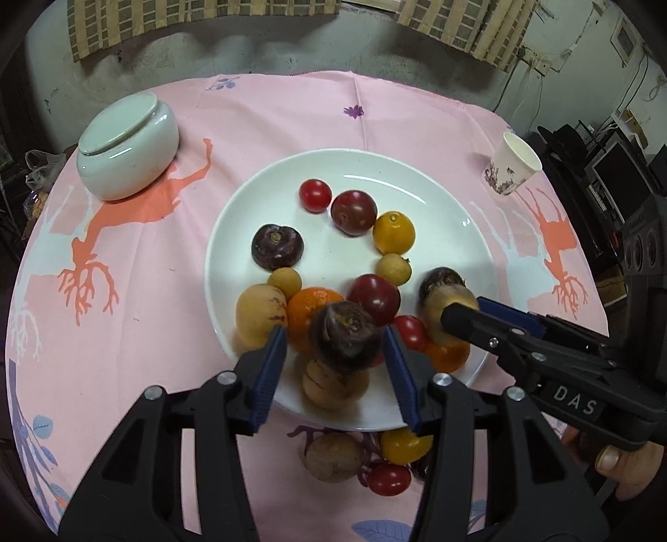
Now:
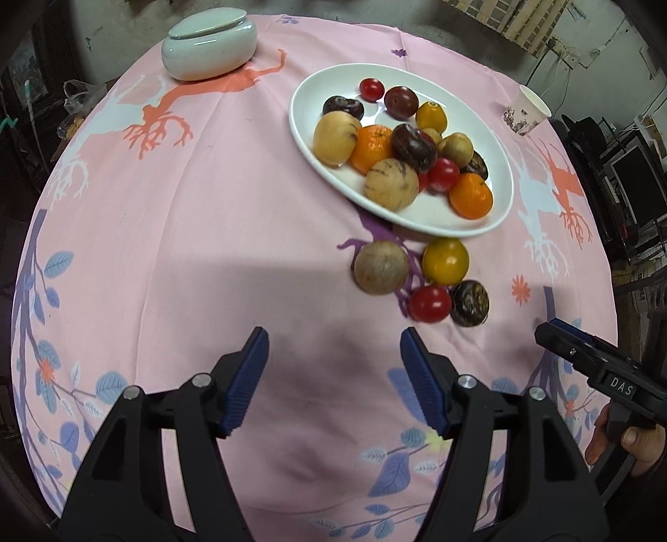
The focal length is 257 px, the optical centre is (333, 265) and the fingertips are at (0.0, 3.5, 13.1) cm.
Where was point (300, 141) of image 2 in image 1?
[219, 337]
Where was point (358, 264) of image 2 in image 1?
[308, 463]
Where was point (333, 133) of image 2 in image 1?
[253, 321]
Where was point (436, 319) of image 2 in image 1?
[395, 493]
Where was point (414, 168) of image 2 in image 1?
[357, 370]
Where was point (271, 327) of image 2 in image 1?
[250, 494]
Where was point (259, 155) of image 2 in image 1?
[188, 330]
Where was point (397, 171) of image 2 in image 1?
[336, 381]
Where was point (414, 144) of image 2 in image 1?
[347, 352]
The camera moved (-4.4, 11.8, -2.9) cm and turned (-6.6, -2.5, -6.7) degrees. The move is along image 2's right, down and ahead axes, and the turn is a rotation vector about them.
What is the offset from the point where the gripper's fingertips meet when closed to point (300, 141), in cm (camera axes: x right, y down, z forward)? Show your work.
In image 1: (219, 337)
Lens distortion: too large to triangulate
Estimated depth ≈ 18.6 cm
Right of the camera ≈ -2.6 cm
Down from the camera ≈ -9.8 cm
Offset = (right, down, depth) - fingertips = (-2.6, -9.8, 18.6) - (0.0, 3.5, 13.1) = (-2.6, -13.3, 5.5) cm
Would the fingertips close on that exact spot? no
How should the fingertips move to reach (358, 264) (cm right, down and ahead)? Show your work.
In image 1: (308, 463)
Lens distortion: too large to triangulate
Estimated depth ≈ 18.3 cm
Right of the camera = (x - centre x) · depth / focal length = (358 - 333) · 18.3 / 257 = 1.8 cm
Down from the camera = (y - centre y) · depth / focal length = (264 - 265) · 18.3 / 257 = -0.1 cm
Offset = (right, down, depth) - fingertips = (1.8, -0.1, 18.3) - (0.0, 3.5, 13.1) = (1.8, -3.6, 5.2) cm
Would the fingertips close on that exact spot? no
